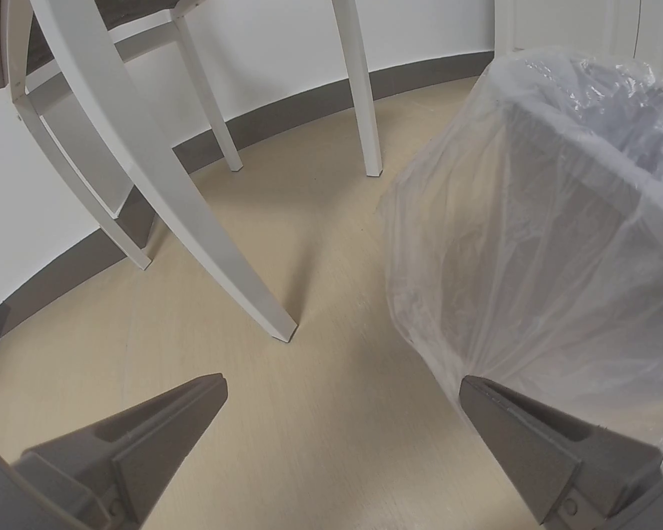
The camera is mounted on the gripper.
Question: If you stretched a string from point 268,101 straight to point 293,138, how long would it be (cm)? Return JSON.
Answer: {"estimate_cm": 13.9}

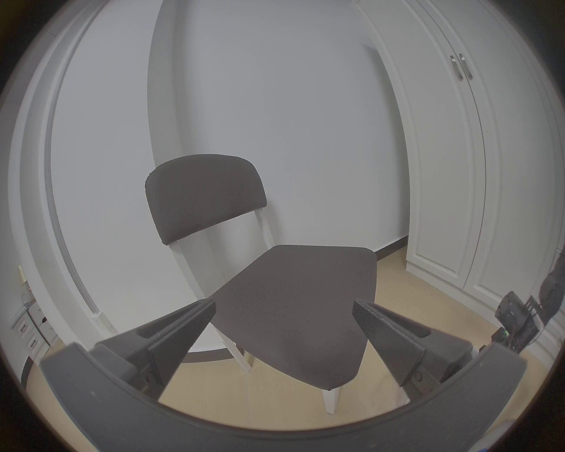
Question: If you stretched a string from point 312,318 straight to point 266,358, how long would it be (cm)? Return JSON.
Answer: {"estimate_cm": 10.6}

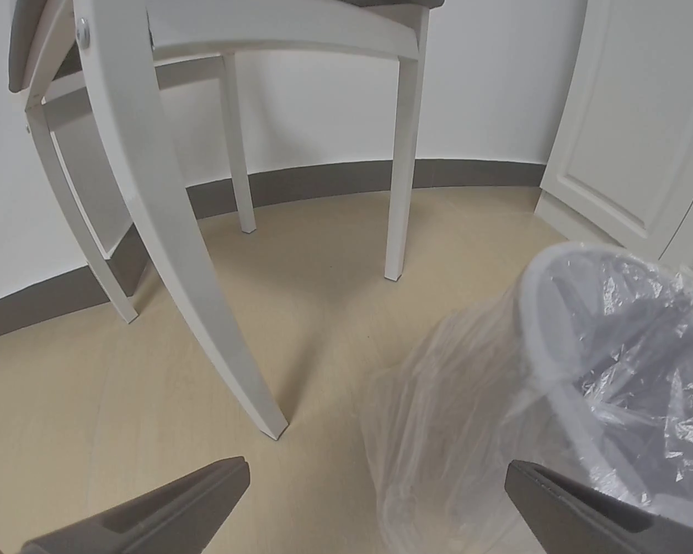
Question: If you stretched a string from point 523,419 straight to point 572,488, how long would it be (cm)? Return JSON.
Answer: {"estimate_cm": 4.8}

